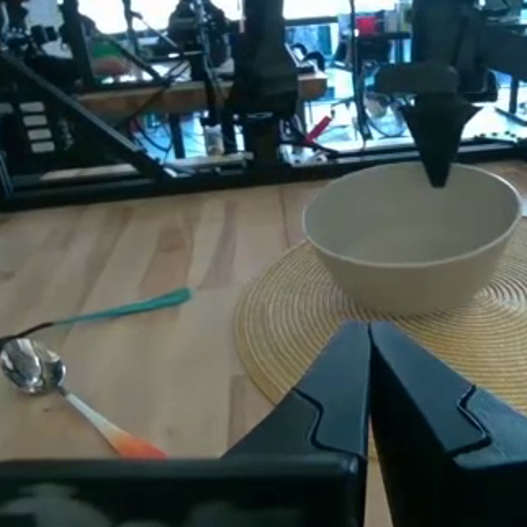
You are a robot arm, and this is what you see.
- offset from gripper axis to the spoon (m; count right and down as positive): [-0.216, 0.140]
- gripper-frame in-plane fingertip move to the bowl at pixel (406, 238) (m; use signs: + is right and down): [0.061, 0.101]
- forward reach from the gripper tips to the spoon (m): 0.219
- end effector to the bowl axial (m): 0.382
